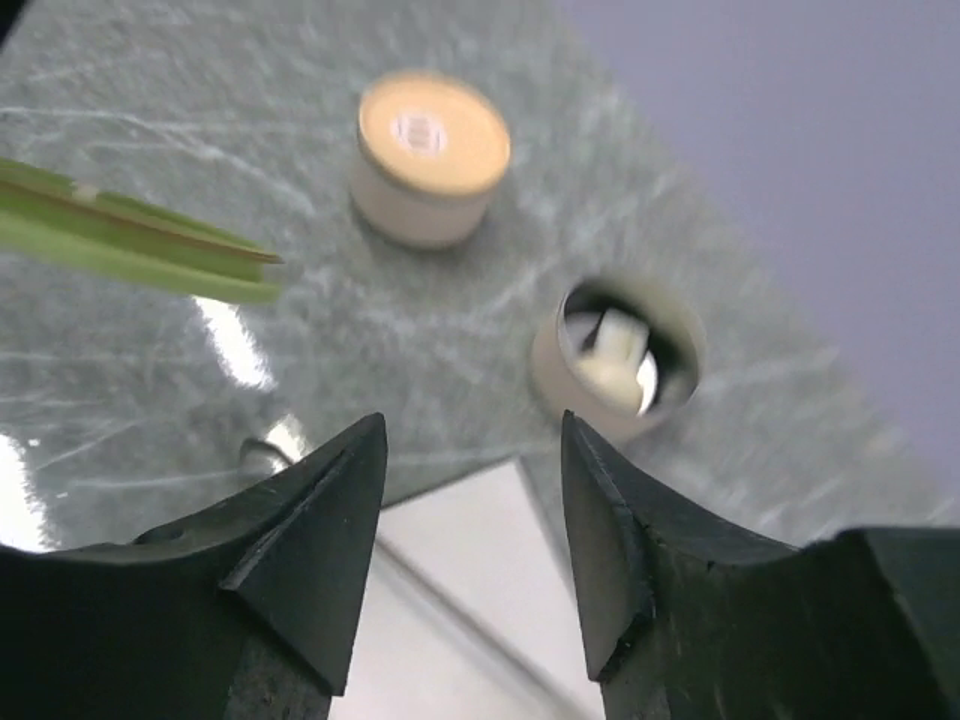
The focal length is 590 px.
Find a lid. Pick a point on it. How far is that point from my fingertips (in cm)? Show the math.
Where the fingertips would meet: at (470, 430), depth: about 14.9 cm
Lid: at (431, 131), depth: about 44.3 cm
Forward = object depth - fingertip depth = 44.3 - 14.9 = 29.4 cm
Right of the fingertips: about -4.0 cm
Down from the fingertips: about -18.8 cm
Total distance = sqrt(forward^2 + right^2 + down^2) = sqrt(29.4^2 + (-4.0)^2 + (-18.8)^2) = 35.1 cm
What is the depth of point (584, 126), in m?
0.609
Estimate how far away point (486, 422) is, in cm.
42.3
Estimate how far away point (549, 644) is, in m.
0.352
